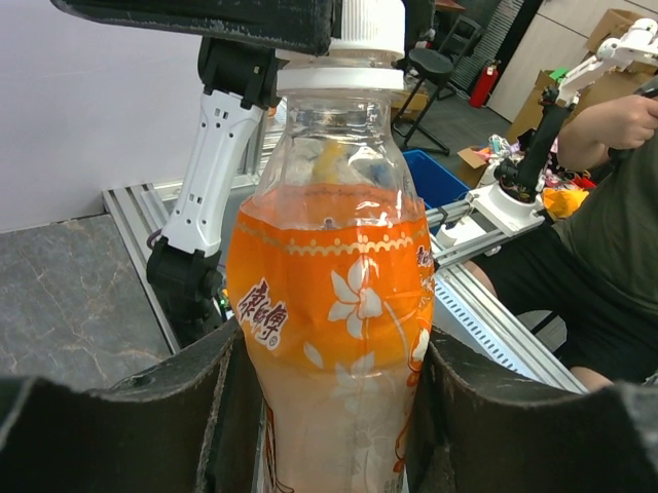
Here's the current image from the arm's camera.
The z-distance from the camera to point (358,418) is 9 cm.
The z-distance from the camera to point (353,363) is 8 cm.
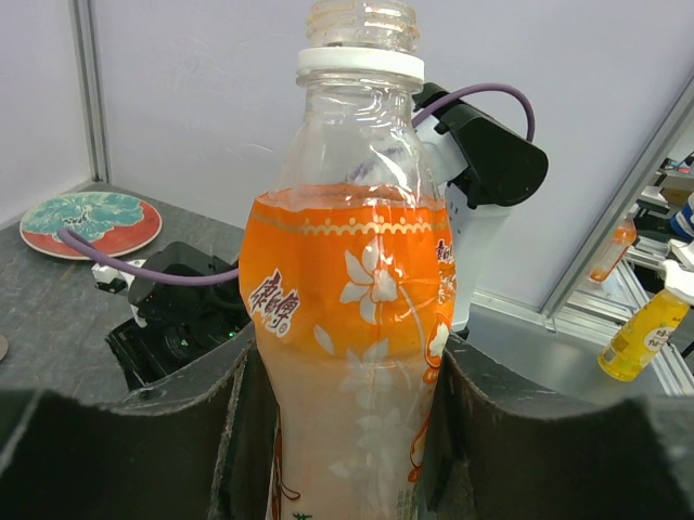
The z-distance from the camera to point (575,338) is 84 cm.
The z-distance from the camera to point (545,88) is 67 cm.
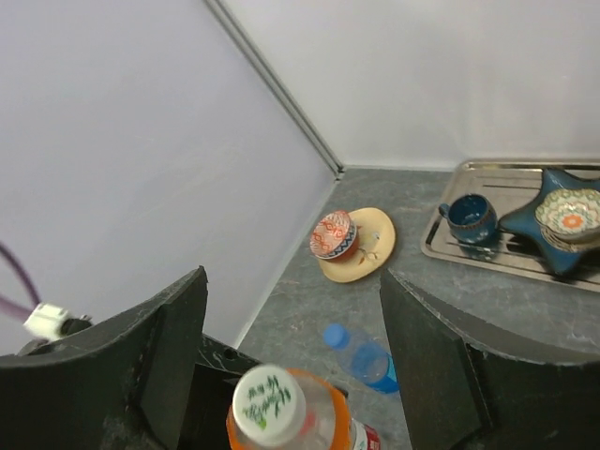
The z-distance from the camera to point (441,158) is 87 cm.
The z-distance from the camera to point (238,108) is 90 cm.
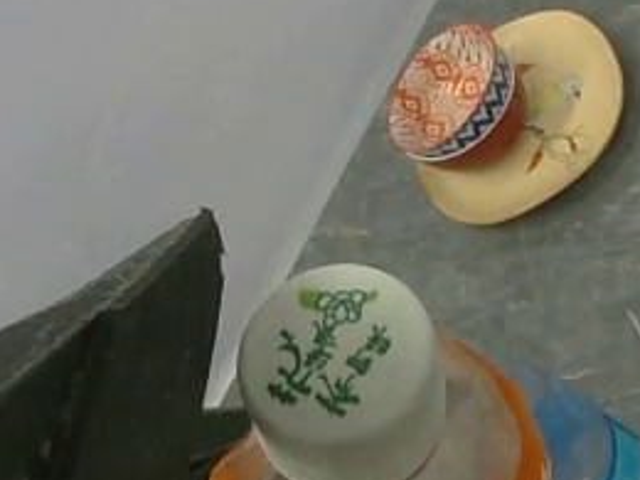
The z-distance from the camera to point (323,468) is 15 cm.
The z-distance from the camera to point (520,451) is 18 cm.
